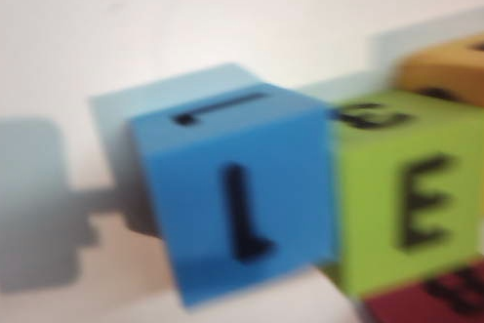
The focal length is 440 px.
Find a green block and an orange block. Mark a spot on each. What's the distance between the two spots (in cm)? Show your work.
Green block: at (411, 153), depth ≈ 12.4 cm
Orange block: at (463, 70), depth ≈ 13.4 cm
Difference across the image ≈ 3.3 cm
Depth difference = 13.4 - 12.4 = 1.0 cm
Distance = sqrt(difference across the image^2 + depth difference^2) = sqrt(3.3^2 + 1.0^2) = 3.4 cm
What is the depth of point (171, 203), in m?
0.11
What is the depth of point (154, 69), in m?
0.15
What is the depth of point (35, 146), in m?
0.15
